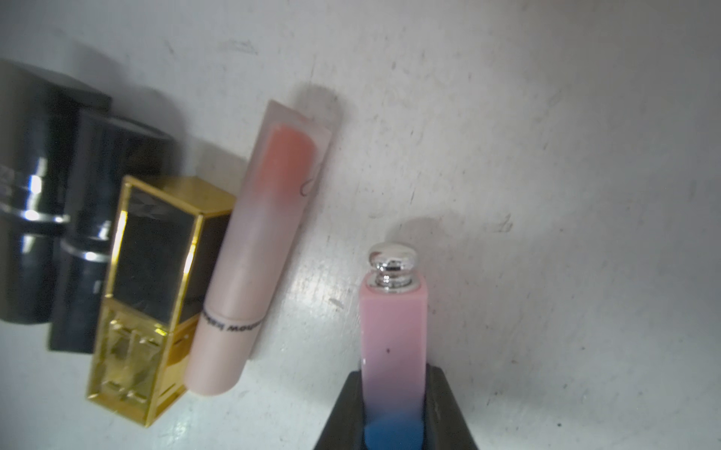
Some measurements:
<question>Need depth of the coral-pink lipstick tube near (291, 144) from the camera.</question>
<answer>0.068 m</answer>
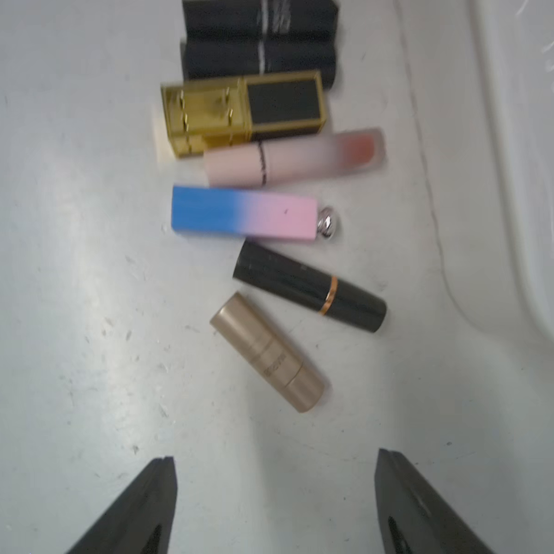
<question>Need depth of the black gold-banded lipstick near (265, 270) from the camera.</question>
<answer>0.156 m</answer>
